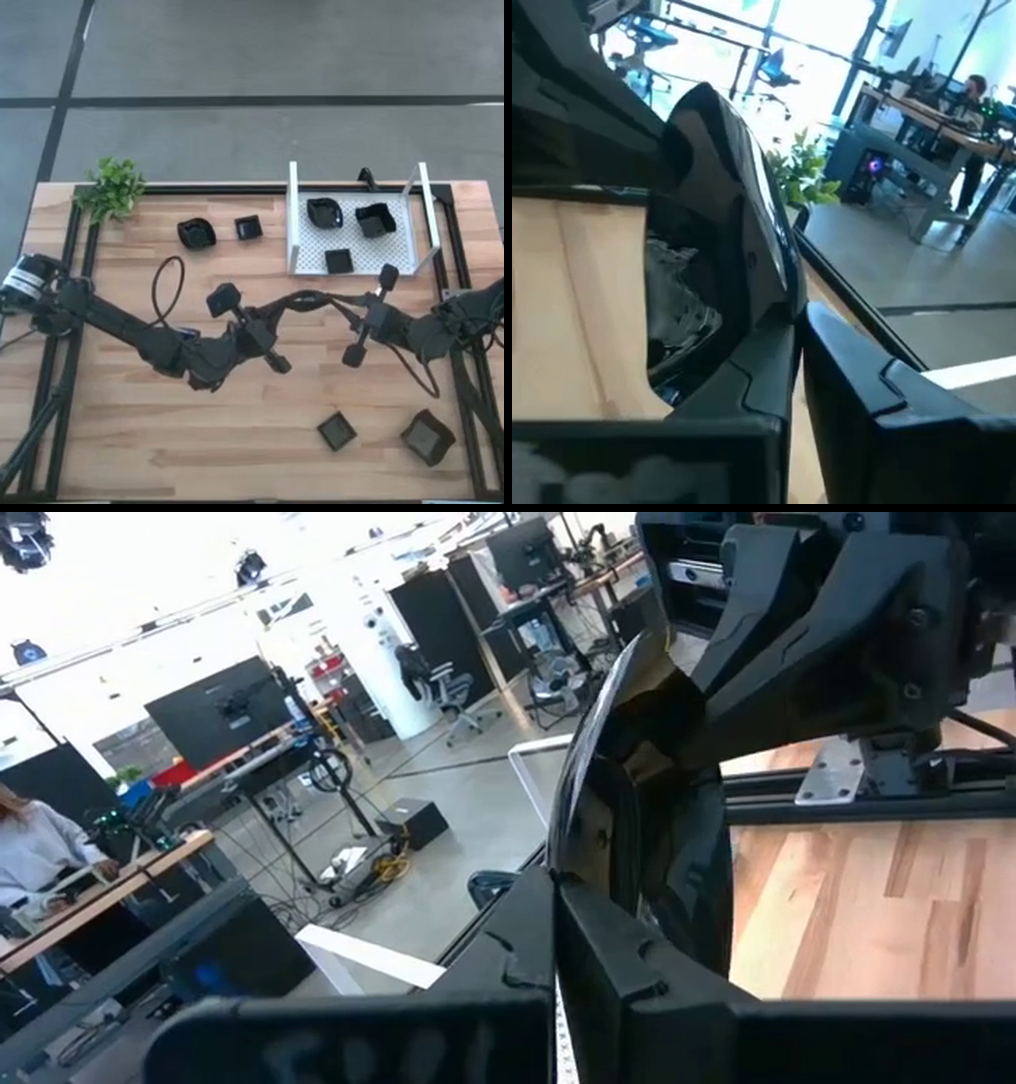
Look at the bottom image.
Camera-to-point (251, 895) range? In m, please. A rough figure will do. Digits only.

2.5

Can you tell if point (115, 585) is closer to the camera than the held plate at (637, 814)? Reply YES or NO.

NO

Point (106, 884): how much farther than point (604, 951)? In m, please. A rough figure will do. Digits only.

2.4

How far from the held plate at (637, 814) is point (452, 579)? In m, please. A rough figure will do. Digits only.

5.2

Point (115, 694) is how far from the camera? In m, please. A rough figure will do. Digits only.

3.9

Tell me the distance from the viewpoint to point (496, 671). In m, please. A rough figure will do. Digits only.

5.1

